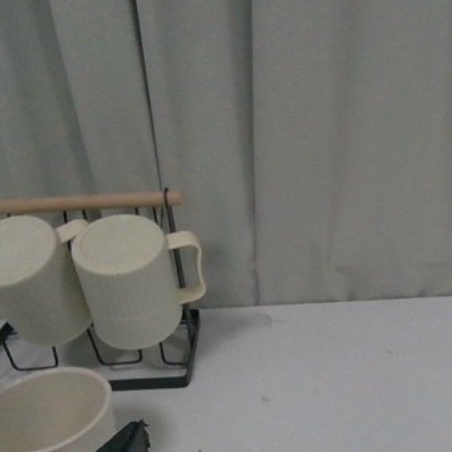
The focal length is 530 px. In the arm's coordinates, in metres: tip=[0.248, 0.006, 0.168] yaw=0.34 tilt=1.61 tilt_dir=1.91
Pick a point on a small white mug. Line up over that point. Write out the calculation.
Small white mug: pixel (120, 253)
Spot straight below the gripper: below the picture
Offset right in the picture ~ -0.156 m
Offset up in the picture ~ 0.323 m
Picture right, in the arm's axes = (cos(yaw), sin(yaw)) = (cos(0.34), sin(0.34)) = (0.943, 0.333)
Picture up, in the arm's axes = (-sin(yaw), cos(yaw)) = (-0.333, 0.943)
Move = offset right * picture right + offset up * picture up = -0.156 * (0.943, 0.333) + 0.323 * (-0.333, 0.943) = (-0.255, 0.253) m
New position = tip + move = (0.248, 0.006) + (-0.255, 0.253) = (-0.007, 0.259) m
Length of the move = sqrt((-0.255)**2 + 0.253**2) = 0.359 m
Lined up already (within 0.02 m)? 0.359 >= 0.02, so no
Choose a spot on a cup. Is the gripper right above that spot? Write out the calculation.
Cup: pixel (47, 422)
Spot straight below the gripper: below the picture
Offset right in the picture ~ -0.215 m
Offset up in the picture ~ 0.249 m
Picture right, in the arm's axes = (cos(yaw), sin(yaw)) = (cos(0.34), sin(0.34)) = (0.943, 0.333)
Picture up, in the arm's axes = (-sin(yaw), cos(yaw)) = (-0.333, 0.943)
Move = offset right * picture right + offset up * picture up = -0.215 * (0.943, 0.333) + 0.249 * (-0.333, 0.943) = (-0.286, 0.163) m
New position = tip + move = (0.248, 0.006) + (-0.286, 0.163) = (-0.038, 0.169) m
Length of the move = sqrt((-0.286)**2 + 0.163**2) = 0.329 m
Lined up (within 0.02 m)? 0.329 >= 0.02, so no
